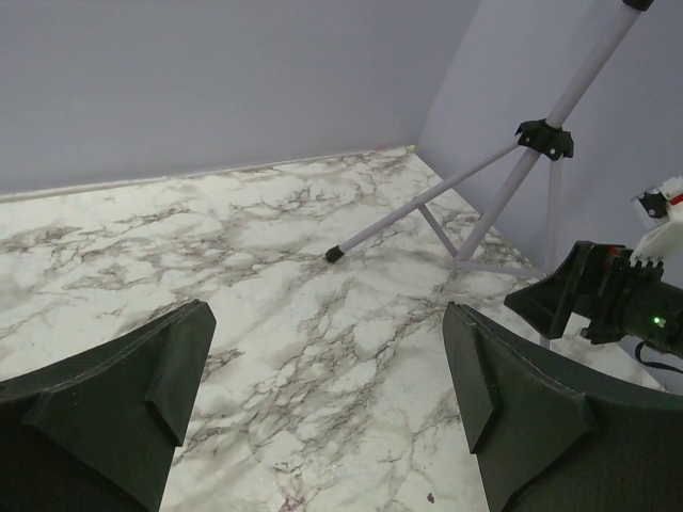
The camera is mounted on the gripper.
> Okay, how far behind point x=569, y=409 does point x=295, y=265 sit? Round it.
0.54 m
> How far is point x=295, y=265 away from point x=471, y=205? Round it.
0.44 m
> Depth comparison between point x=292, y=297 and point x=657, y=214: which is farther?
Point x=292, y=297
